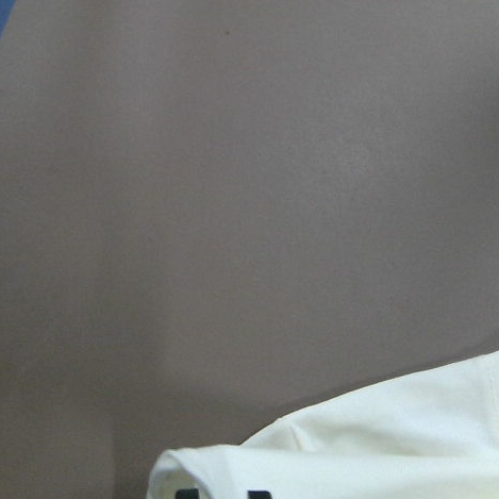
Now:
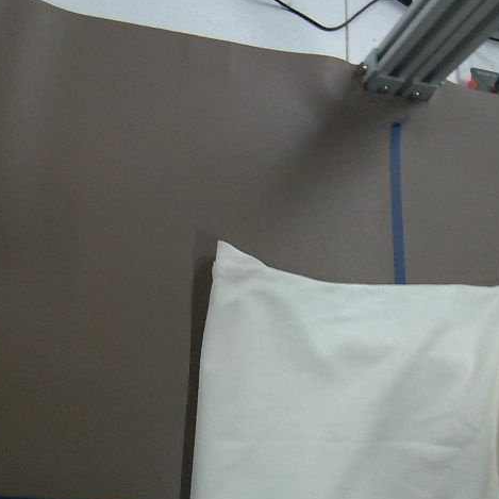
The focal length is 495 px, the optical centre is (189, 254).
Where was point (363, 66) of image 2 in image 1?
out of view
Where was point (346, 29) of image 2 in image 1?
out of view
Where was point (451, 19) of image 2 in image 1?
out of view
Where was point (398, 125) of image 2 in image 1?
out of view
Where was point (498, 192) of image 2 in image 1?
out of view
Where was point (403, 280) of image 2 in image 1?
out of view
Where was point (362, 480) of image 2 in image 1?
out of view
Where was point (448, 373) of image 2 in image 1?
out of view
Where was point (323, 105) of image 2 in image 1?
out of view
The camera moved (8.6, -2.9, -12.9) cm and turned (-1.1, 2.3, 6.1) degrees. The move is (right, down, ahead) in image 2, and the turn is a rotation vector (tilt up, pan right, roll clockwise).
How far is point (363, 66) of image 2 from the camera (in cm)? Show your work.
Match in image 1: out of view, so can't triangulate
Depth by eye ≈ 45.6 cm
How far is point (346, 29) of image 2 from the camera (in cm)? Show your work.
Match in image 1: out of view, so can't triangulate
Depth by eye ≈ 61.5 cm
